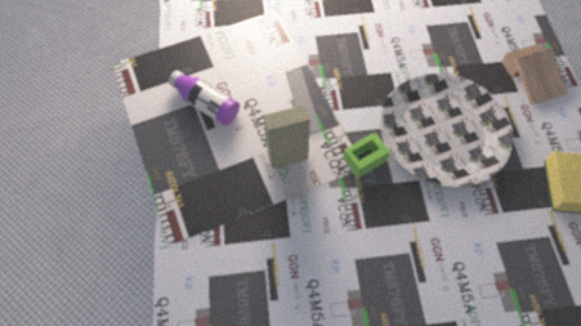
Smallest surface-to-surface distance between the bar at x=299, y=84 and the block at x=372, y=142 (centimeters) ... 6.4
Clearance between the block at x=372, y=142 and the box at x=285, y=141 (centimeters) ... 5.8
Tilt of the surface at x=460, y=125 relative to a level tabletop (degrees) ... 0
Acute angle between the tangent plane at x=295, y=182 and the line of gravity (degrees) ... 90
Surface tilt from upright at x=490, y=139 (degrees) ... 68
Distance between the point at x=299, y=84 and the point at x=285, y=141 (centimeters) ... 18.1
